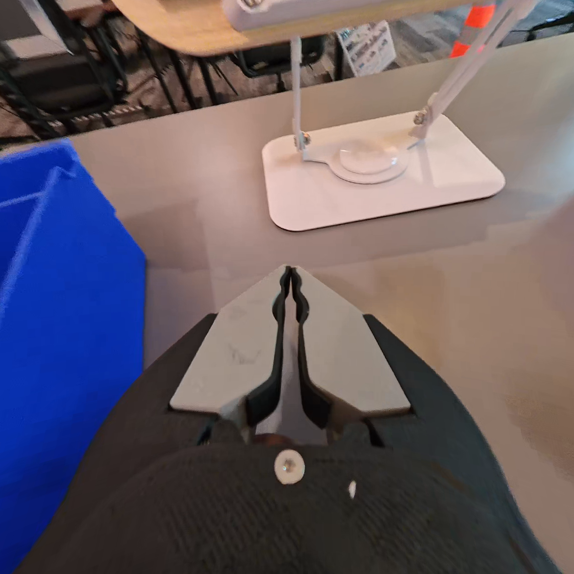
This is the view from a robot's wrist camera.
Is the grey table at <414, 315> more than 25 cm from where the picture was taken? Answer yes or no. no
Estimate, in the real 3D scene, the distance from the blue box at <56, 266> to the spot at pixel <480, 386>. ~24.7 cm
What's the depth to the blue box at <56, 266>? ~13.3 cm
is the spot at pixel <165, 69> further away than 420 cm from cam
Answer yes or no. no
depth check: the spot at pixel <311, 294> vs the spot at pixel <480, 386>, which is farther the spot at pixel <480, 386>
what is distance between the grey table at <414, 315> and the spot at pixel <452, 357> ~3.5 cm
